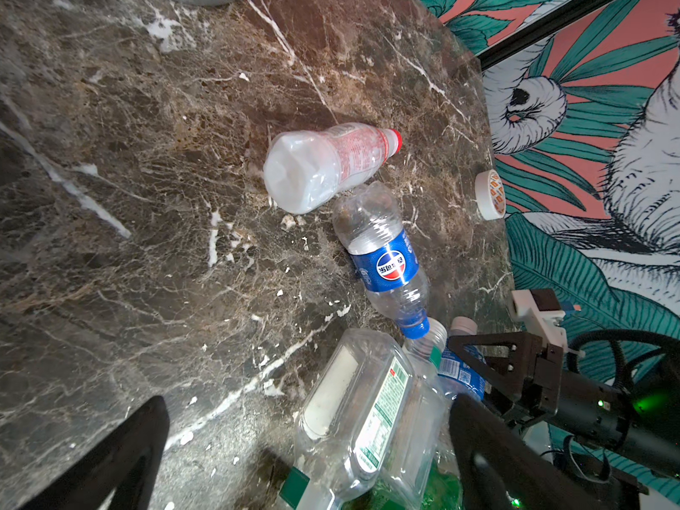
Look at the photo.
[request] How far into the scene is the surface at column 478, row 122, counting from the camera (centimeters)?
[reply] 65.3 centimeters.
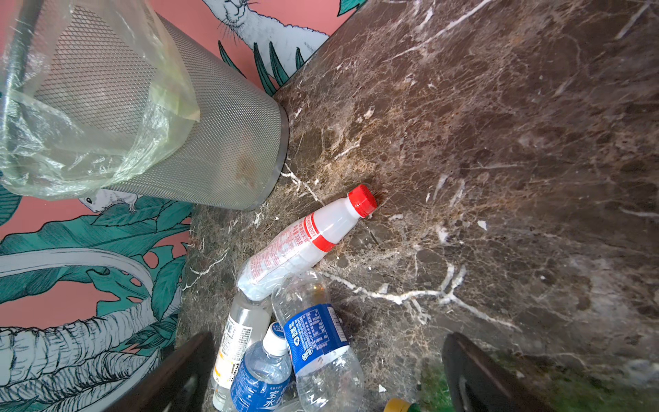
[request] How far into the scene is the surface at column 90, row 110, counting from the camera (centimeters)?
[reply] 22.4 centimeters.
